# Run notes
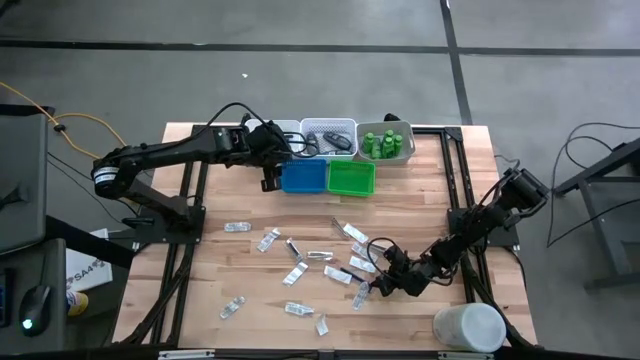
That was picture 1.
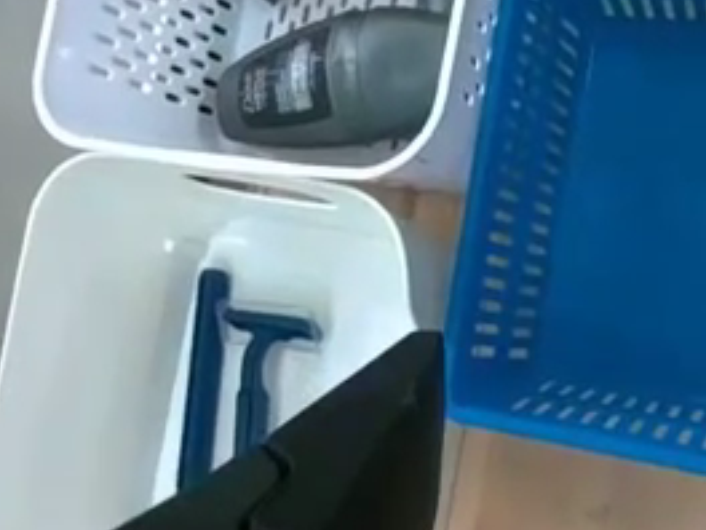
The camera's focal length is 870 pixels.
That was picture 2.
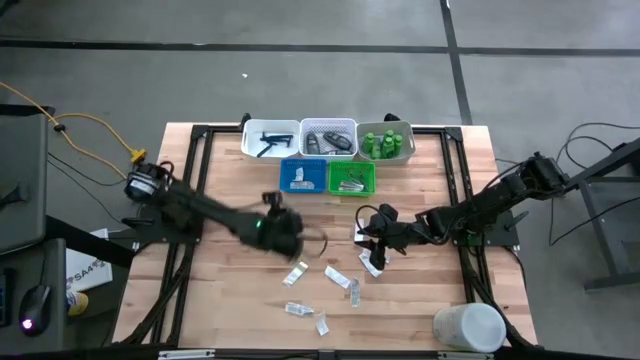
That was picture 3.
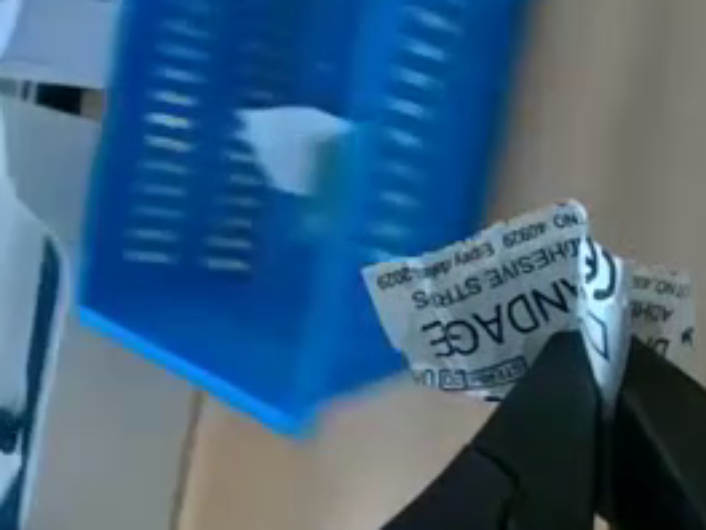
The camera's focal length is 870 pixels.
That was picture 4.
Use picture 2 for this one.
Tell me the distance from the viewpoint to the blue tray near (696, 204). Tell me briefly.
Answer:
Roughly 27.1cm from the viewpoint.
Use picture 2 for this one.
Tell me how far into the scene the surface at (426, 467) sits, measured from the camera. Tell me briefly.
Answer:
Maybe 9.2cm.
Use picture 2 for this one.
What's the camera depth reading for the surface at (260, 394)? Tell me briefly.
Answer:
I'd estimate 33.9cm.
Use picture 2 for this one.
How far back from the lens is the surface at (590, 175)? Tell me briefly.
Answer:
The surface at (590, 175) sits about 28.9cm away.
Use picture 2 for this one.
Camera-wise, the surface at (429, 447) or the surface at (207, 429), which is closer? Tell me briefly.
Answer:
It's the surface at (429, 447).
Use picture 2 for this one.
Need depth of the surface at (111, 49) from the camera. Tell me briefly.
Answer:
Around 31.8cm.
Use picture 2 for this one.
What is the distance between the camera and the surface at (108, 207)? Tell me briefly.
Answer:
Somewhere near 31.5cm.
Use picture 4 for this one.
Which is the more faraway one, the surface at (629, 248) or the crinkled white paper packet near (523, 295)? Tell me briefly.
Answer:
The surface at (629, 248), by depth.
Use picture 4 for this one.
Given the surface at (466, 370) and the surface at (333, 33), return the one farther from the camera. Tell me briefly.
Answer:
The surface at (333, 33) is the more distant one.
